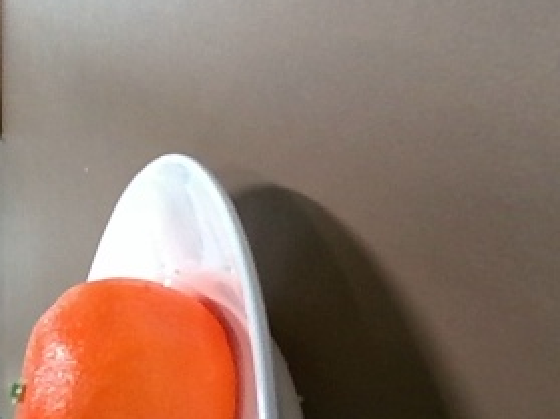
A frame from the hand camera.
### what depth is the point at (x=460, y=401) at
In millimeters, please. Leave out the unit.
145

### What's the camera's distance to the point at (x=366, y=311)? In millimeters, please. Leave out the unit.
175

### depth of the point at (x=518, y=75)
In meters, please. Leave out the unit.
0.131

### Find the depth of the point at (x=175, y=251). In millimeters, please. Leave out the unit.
243

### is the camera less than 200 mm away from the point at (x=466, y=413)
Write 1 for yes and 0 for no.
1

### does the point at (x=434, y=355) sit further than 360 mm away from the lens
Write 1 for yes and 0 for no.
0

